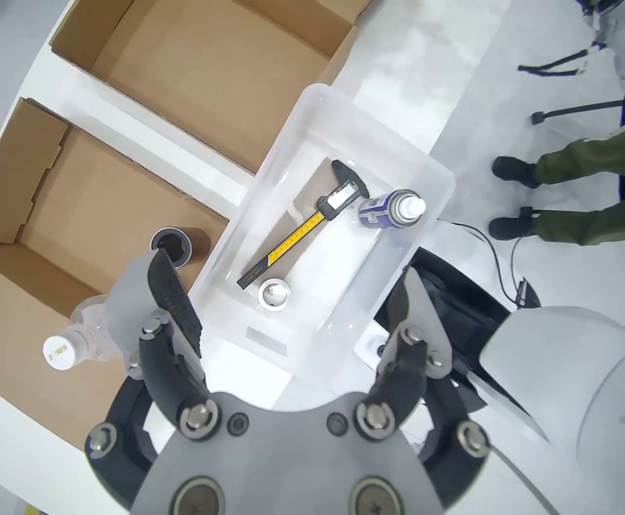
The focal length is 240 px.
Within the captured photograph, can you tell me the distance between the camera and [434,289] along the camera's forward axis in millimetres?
858

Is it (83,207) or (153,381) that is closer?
(153,381)

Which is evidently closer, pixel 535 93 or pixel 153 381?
pixel 153 381

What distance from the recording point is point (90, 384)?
12.44 inches

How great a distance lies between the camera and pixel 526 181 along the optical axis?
1033mm

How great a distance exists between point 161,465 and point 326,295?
12.74 inches

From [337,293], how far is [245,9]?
1.436ft

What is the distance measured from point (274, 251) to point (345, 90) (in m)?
0.258

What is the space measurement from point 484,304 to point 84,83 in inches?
46.63

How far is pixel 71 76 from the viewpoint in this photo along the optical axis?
12.12 inches

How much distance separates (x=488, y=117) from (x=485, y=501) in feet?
7.650

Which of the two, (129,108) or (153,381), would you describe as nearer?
(153,381)

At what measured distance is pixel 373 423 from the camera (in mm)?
57

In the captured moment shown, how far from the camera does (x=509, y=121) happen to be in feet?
3.463

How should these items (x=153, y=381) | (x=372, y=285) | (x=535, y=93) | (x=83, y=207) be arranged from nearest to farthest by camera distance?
(x=153, y=381) → (x=372, y=285) → (x=83, y=207) → (x=535, y=93)

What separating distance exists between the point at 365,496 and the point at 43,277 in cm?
45.9

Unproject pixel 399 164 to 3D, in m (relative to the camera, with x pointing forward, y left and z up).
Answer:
(0.308, -0.139, 0.128)

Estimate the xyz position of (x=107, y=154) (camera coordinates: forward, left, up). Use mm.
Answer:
(322, 272, 152)

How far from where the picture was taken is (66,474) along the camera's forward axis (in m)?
0.383

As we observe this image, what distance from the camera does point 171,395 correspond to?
0.068 meters

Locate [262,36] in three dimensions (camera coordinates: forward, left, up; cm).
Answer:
(31.6, 4.7, 32.0)

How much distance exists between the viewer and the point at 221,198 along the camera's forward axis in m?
0.342

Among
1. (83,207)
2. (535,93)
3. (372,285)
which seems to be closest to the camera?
(372,285)
